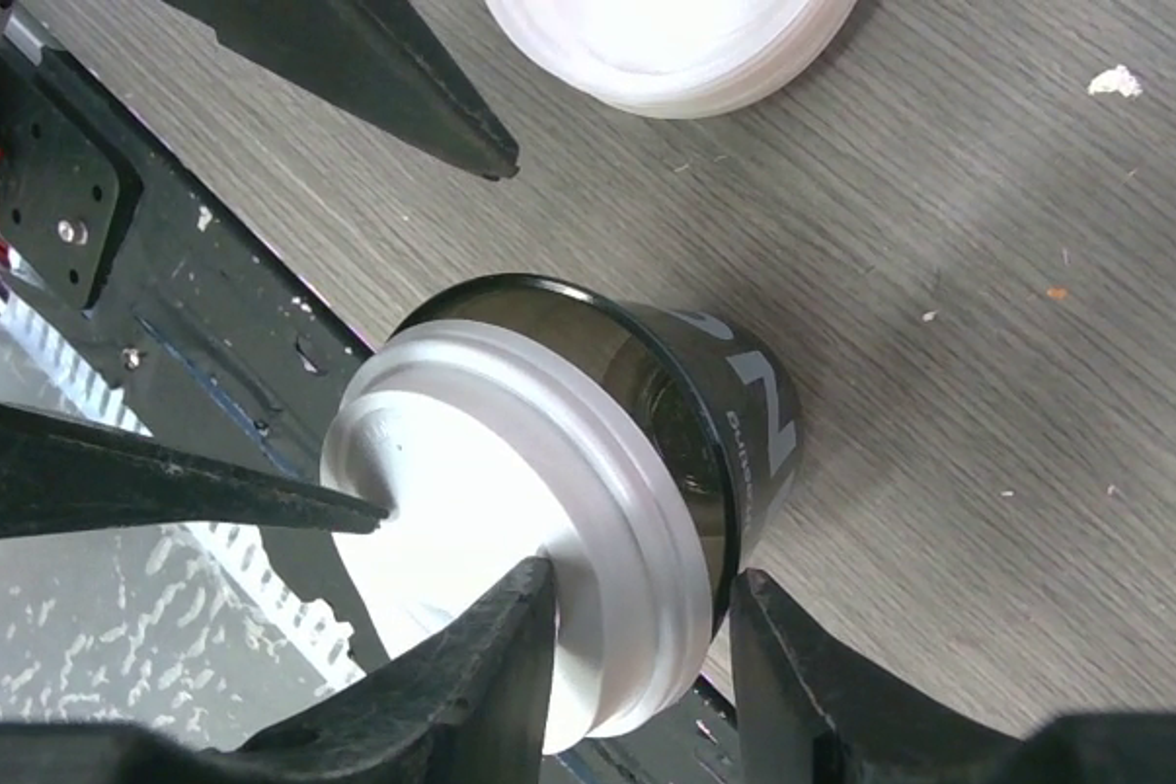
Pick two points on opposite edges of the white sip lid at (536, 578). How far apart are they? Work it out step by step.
True span ≈ 8.6 cm
Opposite edges: (404, 330), (619, 733)
Apparent span = √((619 - 404)² + (733 - 330)²) = 457 px
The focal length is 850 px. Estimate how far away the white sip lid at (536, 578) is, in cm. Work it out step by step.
Depth = focal length × true span / apparent span = 850 × 8.6 / 457 = 16.0 cm
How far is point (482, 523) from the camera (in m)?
0.153
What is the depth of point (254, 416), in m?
0.329
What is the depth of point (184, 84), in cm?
30.5
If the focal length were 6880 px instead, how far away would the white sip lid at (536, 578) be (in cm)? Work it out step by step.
Depth = focal length × true span / apparent span = 6880 × 8.6 / 457 = 129.5 cm
